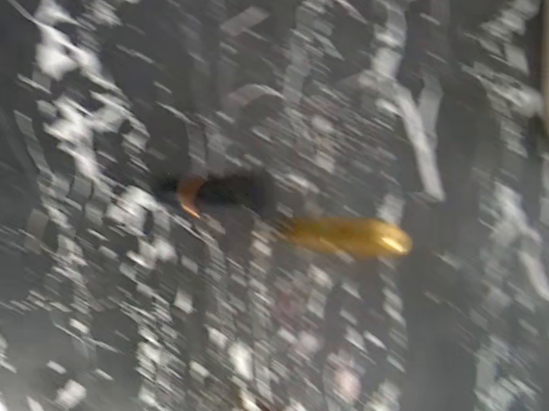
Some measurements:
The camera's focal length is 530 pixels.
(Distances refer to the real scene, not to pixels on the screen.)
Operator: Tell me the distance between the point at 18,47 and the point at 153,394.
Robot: 7.5 inches
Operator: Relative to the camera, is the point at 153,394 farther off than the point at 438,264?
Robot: no
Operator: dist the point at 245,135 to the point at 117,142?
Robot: 3.2 inches
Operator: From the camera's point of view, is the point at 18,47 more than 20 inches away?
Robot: no
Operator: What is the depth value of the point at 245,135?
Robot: 12.9 inches
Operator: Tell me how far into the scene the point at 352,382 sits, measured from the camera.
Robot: 15.4 inches
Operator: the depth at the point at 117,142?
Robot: 10.9 inches
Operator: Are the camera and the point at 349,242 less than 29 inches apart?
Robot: yes
